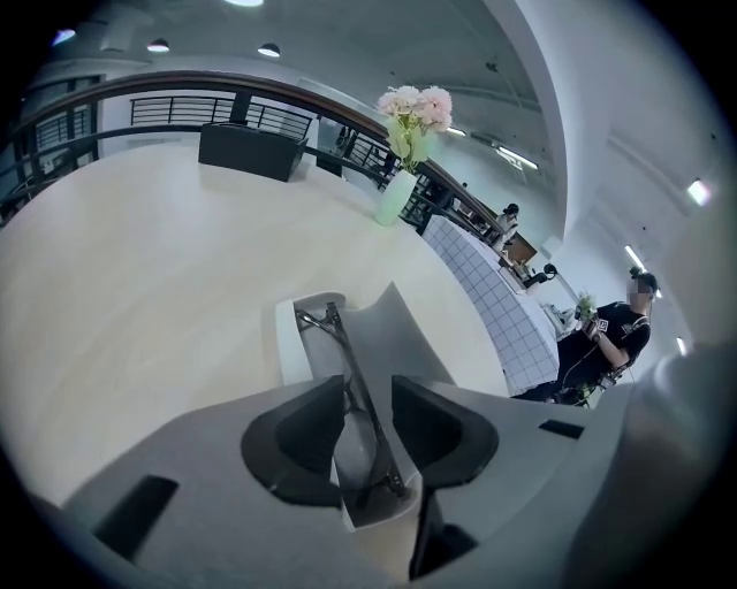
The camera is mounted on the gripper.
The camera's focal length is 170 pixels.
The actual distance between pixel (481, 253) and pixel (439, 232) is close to 28.0 centimetres.
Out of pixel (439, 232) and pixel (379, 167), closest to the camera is pixel (439, 232).
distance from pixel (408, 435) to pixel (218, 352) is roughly 13.1 centimetres
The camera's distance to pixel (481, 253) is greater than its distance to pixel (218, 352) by 74.5 centimetres.
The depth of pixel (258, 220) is 19.5 centimetres.
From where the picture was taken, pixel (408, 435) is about 7.5 centimetres away.
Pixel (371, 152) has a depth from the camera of 409.8 centimetres.
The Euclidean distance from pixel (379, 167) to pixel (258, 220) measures 509.0 centimetres.
